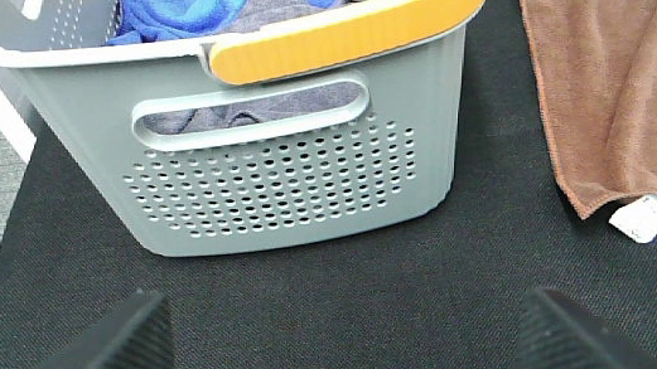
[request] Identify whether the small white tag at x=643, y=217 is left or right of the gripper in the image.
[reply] right
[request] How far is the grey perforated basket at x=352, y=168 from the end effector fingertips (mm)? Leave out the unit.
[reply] 254
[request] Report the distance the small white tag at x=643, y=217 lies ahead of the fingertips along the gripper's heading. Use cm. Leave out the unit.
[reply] 26.1
